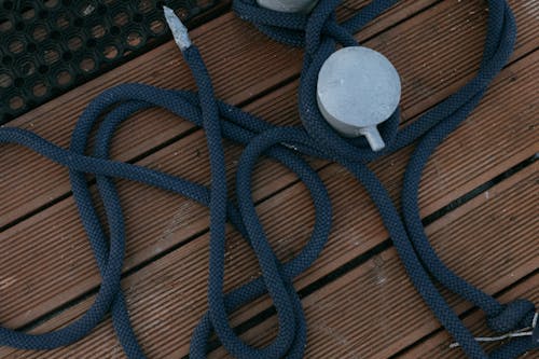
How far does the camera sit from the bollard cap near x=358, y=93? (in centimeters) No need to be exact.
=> 125 cm
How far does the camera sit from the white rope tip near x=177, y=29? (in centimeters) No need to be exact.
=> 140 cm
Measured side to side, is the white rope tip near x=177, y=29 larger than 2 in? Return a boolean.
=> false
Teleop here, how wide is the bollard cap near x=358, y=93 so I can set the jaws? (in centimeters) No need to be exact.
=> 12 cm
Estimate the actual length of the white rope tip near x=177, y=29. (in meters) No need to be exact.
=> 0.08 m
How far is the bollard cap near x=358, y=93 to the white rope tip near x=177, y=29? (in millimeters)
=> 336 mm
